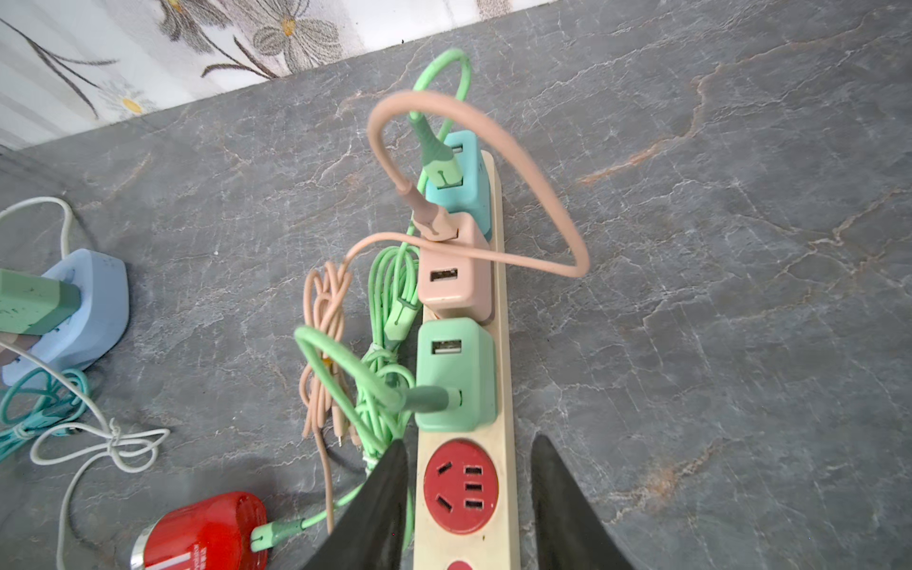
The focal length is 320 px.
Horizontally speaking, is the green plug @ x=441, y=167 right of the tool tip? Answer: no
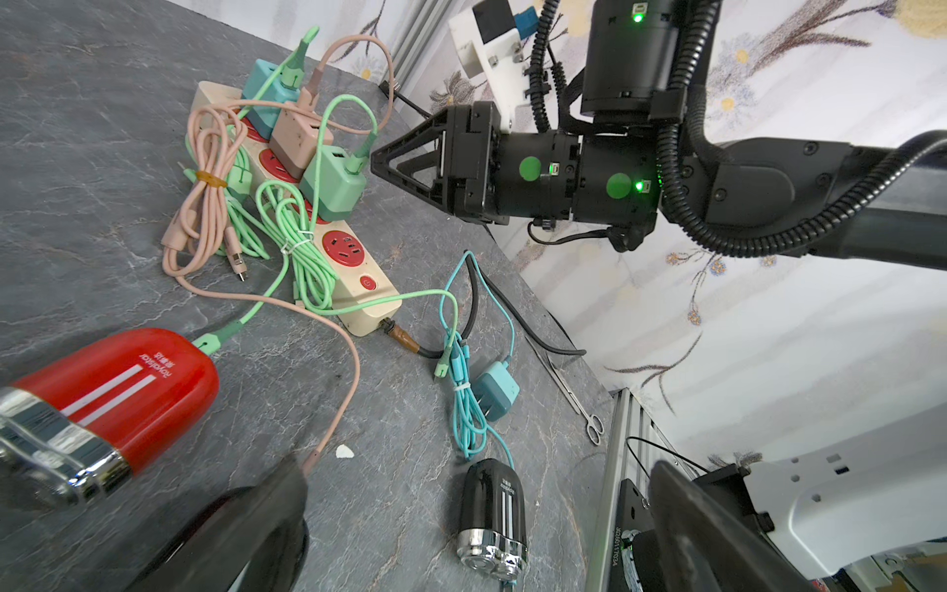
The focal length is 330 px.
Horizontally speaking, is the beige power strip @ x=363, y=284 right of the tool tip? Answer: no
